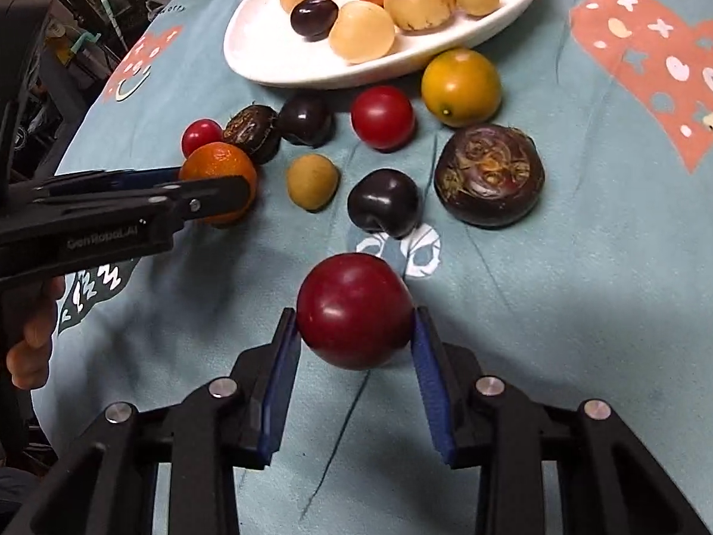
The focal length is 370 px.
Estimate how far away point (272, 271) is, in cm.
17.9
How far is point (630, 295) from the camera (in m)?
0.112
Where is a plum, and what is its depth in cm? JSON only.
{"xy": [354, 310], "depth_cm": 10.3}
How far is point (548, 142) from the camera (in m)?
0.151
